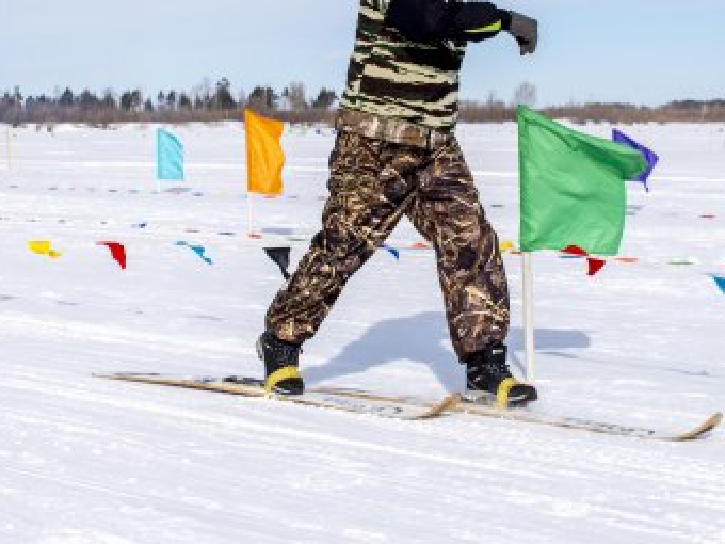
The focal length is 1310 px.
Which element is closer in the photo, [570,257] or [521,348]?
[521,348]

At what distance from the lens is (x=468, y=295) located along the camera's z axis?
15.0 feet

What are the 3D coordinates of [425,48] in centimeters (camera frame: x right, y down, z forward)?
(21, -76, 442)

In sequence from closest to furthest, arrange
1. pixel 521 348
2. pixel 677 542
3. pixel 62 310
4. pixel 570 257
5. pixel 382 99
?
pixel 677 542
pixel 382 99
pixel 521 348
pixel 62 310
pixel 570 257

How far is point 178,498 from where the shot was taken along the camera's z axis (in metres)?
3.43

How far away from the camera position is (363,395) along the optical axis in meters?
4.82

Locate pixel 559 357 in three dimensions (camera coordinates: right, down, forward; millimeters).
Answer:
(875, 377, 5816)

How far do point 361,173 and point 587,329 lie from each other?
2.55 m

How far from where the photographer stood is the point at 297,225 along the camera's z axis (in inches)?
555

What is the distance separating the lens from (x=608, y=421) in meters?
4.46

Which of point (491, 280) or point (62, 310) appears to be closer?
point (491, 280)

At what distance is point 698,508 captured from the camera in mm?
3363

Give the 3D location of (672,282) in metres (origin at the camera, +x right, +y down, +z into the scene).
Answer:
(2.06, 0.07, 8.62)

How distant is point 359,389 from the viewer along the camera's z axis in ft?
16.7

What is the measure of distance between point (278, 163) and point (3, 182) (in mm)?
9982

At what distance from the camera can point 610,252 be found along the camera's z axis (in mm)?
5015

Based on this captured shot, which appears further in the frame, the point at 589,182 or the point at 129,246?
the point at 129,246

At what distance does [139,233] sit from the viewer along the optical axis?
12.3m

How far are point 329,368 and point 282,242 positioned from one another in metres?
6.27

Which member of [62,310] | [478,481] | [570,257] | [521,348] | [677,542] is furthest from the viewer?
[570,257]

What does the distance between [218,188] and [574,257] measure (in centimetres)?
1183

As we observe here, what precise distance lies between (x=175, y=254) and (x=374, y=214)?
6.11 m

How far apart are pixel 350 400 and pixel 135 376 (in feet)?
3.14
